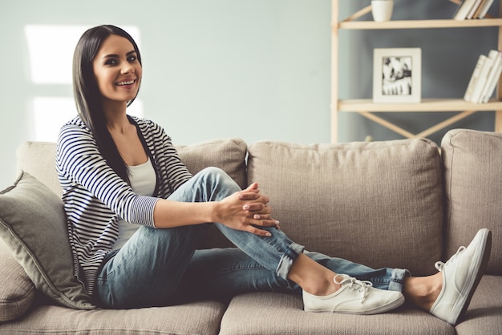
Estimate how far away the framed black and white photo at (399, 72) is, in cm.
324.0
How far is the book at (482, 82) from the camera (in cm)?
312.7
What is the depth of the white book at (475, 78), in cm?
318.4
